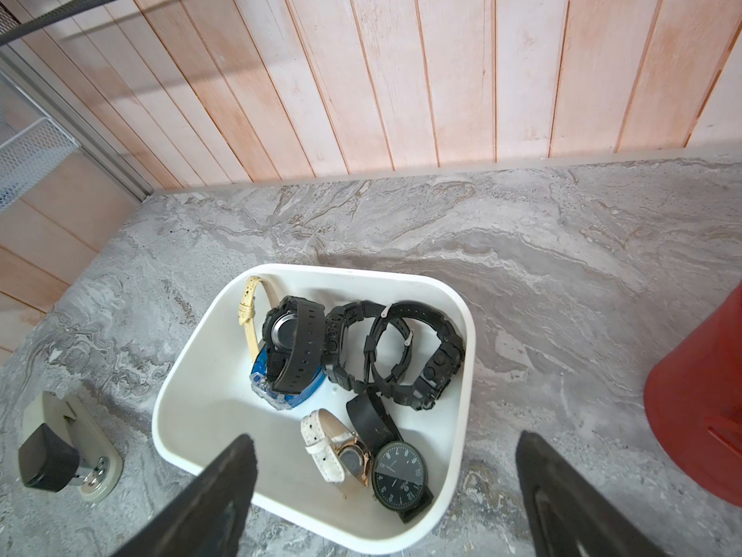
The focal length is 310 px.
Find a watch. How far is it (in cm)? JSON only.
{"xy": [418, 395], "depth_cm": 21.8}
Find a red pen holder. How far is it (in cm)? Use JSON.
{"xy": [740, 432], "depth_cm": 14.1}
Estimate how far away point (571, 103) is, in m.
0.335
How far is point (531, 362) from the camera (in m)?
0.254
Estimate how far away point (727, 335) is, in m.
0.138
